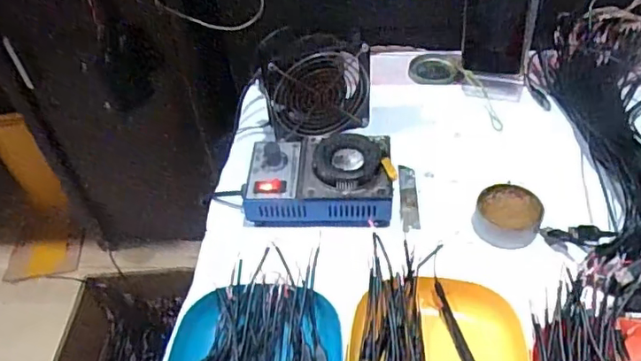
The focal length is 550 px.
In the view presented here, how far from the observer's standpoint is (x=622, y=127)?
620 millimetres

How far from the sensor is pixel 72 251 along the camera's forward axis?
120.9 cm

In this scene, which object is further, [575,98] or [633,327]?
[575,98]

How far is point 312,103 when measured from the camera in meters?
0.64

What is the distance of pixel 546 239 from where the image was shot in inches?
21.22

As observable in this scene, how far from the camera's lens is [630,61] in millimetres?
694

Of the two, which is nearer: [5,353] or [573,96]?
[573,96]

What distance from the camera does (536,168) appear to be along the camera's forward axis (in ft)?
2.01

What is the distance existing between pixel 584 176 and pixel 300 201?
309mm

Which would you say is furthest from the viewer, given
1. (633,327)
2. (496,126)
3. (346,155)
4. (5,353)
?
(5,353)

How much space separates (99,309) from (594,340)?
733 mm

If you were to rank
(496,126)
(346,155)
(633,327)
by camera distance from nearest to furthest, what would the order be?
(633,327) → (346,155) → (496,126)

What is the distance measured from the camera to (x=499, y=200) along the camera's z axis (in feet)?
1.82

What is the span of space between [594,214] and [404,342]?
0.826 ft

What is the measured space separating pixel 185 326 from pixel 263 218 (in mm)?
138

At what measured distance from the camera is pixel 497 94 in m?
0.70

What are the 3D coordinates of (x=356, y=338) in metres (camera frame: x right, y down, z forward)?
(0.029, 0.130, 0.455)

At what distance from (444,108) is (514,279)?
0.934 feet

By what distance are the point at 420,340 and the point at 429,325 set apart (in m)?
0.02

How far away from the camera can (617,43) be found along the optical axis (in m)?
0.70

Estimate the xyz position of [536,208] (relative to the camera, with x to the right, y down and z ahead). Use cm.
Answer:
(21.2, 2.7, 54.0)

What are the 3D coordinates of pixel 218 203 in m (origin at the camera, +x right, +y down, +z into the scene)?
(-0.111, 0.024, 0.597)

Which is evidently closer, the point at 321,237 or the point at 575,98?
the point at 321,237
